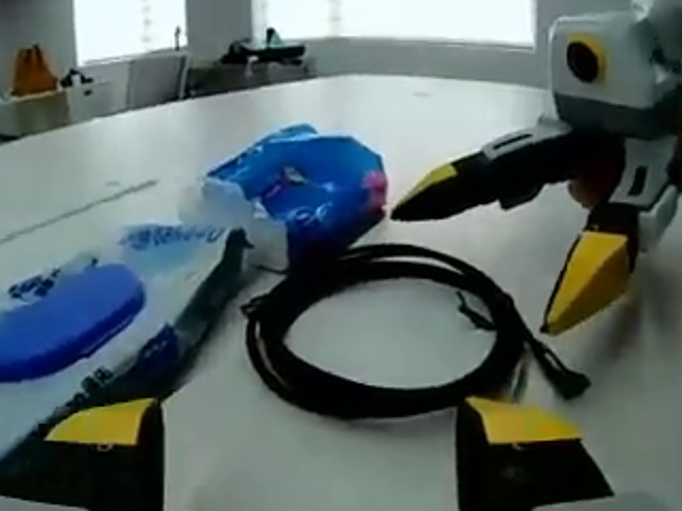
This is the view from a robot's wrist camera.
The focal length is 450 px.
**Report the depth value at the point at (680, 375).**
around 16.6 cm

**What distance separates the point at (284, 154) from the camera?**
around 30.7 cm

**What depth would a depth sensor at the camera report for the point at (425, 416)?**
around 17.1 cm

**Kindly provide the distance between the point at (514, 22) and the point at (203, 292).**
around 220.6 cm

